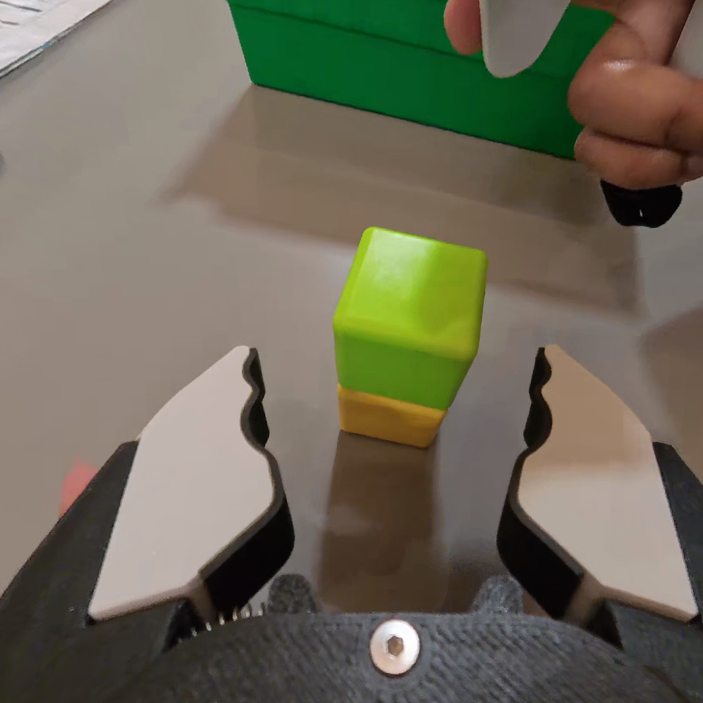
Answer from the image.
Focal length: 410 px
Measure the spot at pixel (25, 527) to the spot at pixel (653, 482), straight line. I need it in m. 0.207 m
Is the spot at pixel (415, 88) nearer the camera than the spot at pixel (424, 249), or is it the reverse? The spot at pixel (424, 249)
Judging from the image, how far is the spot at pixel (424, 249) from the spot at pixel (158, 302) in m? 0.154 m
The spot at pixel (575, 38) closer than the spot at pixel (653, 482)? No
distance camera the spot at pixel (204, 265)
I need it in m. 0.236 m
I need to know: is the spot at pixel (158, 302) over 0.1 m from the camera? Yes
